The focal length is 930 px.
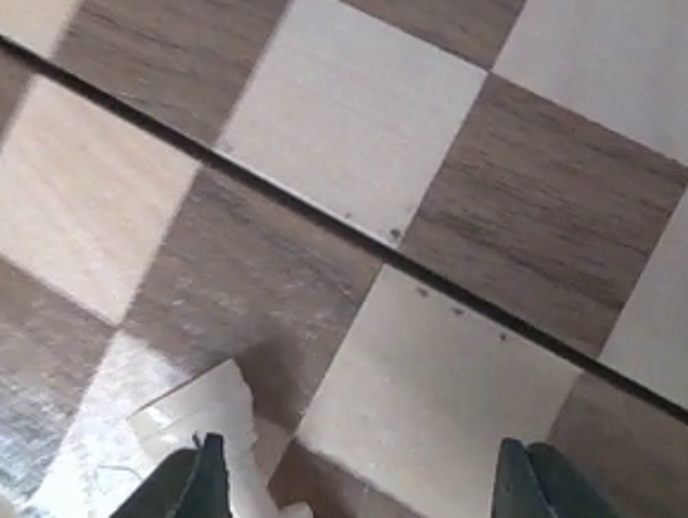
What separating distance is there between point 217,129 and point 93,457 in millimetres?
52

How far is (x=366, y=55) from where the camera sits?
13.1 centimetres

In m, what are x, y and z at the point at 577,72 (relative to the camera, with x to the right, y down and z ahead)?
(0.032, -0.026, 0.126)

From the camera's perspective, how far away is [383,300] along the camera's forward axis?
0.131m

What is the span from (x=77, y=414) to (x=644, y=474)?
81mm

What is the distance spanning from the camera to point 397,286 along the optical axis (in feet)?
0.429

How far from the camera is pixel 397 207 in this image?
0.429ft

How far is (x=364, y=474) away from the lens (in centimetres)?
13.2

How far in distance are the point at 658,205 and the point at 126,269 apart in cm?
7.6

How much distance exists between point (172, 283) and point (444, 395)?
0.042 meters

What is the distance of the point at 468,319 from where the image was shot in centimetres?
12.9

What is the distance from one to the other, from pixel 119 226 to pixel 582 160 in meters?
0.068

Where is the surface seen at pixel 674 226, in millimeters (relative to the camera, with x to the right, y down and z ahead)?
(44, -4, 124)

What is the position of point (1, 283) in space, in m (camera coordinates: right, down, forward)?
(-0.052, 0.004, 0.142)

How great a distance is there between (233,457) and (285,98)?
0.166 feet

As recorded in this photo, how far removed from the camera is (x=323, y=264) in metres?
0.133

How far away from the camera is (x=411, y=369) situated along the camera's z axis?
5.14 inches

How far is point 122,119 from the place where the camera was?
0.138 meters
